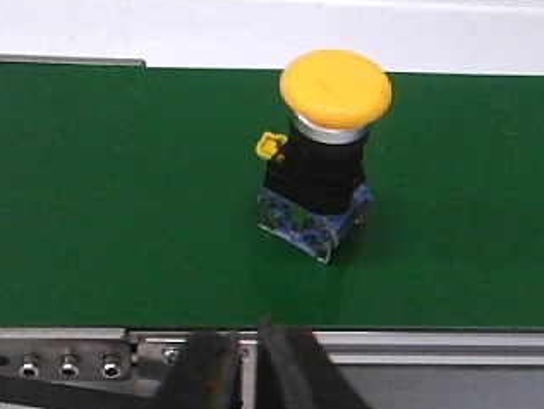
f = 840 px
Give the depth of the spot at (266, 152) relative to the camera.
Answer:
I'd say 0.313 m.
Quick check: how far is the spot at (388, 224) from the spot at (266, 152)?
Answer:
Close to 0.064 m.
Please report the distance between the lens and the spot at (175, 330).
Answer:
Estimated at 0.301 m.
Along the viewing direction, how far away is the spot at (477, 160)?
Answer:
Looks like 0.374 m.
Less than 0.2 m from the camera: is that where the spot at (388, 224) is? True or false?
Answer:
False
